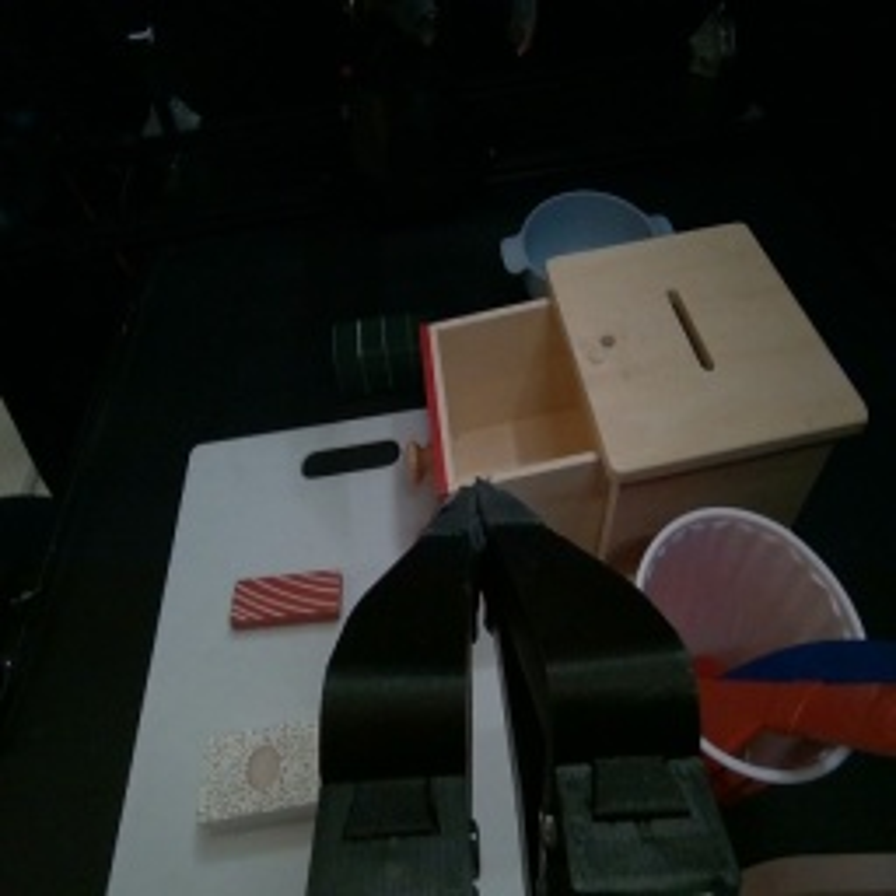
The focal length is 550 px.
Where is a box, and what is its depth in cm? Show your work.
Position in the image: (659, 379)
Edges: (435, 459), (825, 346)
Size in the image = sqrt((825 - 435)^2 + (459 - 346)^2) = 406 px
Actual size ≈ 23.7 cm
Distance from the camera = focal length * actual size / size in the image = 550 * 23.7 / 406 = 32.1 cm
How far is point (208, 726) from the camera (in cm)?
34.2
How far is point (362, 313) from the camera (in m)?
0.549
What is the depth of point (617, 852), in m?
0.065
